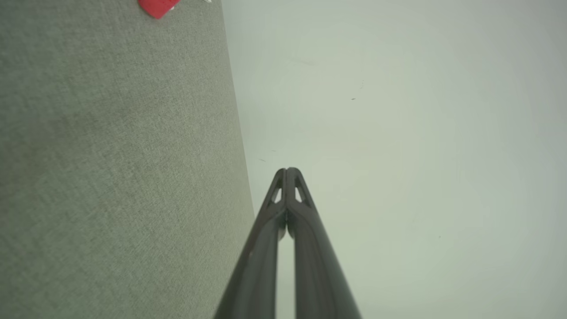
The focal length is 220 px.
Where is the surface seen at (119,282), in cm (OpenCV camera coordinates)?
(-12.1, 8.4, 15.2)

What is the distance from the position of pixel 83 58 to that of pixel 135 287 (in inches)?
6.63

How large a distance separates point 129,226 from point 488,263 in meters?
0.92

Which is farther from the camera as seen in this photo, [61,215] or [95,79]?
[95,79]

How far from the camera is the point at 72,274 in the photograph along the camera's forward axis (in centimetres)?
12.0

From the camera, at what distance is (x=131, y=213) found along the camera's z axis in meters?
0.16

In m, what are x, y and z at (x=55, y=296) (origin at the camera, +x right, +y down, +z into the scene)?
(-0.128, 0.072, 0.111)

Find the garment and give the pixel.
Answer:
[155,5]

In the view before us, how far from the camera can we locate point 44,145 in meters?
0.11

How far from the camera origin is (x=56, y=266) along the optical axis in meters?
0.11

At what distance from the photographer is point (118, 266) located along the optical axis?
0.494ft

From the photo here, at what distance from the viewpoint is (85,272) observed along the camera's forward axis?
0.419 feet

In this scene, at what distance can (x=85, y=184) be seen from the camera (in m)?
0.13

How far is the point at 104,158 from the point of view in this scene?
14.2cm

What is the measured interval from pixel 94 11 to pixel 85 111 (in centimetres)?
6.8

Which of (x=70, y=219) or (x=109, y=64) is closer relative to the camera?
(x=70, y=219)

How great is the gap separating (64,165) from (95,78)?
6.0cm
